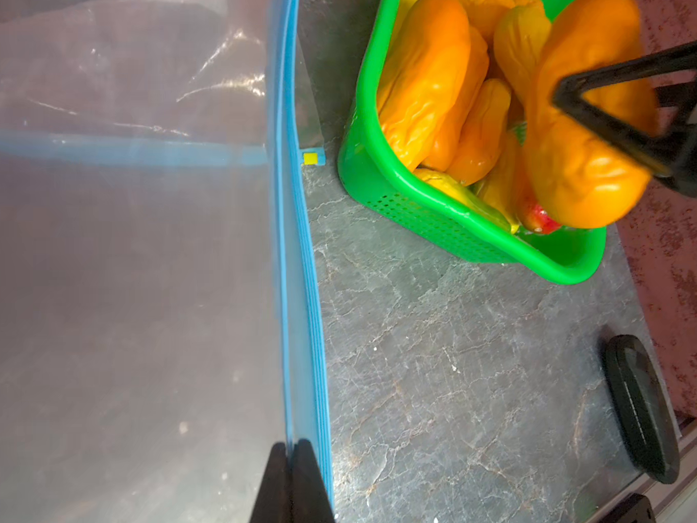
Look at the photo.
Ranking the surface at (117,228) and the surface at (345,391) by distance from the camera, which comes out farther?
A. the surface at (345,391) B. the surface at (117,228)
A. the surface at (345,391)
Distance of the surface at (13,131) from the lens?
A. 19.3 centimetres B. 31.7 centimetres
A. 19.3 centimetres
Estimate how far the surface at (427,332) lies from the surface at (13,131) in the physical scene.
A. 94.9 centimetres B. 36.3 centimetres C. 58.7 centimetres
B. 36.3 centimetres
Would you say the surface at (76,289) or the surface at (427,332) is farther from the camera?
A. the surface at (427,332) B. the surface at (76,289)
A. the surface at (427,332)
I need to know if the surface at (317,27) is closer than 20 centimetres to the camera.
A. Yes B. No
B. No
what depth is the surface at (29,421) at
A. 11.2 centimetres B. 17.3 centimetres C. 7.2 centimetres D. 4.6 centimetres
B. 17.3 centimetres
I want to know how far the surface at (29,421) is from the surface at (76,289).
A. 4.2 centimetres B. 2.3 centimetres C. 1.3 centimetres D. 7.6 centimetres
D. 7.6 centimetres
